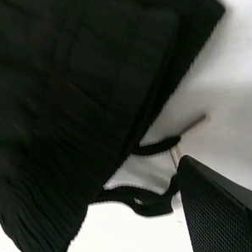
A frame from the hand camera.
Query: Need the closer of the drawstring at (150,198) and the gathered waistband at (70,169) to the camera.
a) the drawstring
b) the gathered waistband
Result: b)
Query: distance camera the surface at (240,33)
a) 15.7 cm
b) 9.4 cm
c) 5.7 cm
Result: a)
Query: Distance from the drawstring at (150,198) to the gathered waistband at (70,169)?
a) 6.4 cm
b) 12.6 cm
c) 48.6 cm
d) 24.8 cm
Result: a)
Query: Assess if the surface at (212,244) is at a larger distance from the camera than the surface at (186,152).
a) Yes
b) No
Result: b)
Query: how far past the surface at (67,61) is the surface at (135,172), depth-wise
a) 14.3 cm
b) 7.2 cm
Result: b)
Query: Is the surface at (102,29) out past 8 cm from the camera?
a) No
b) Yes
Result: b)
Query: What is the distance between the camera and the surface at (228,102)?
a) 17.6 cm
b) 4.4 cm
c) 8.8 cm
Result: a)
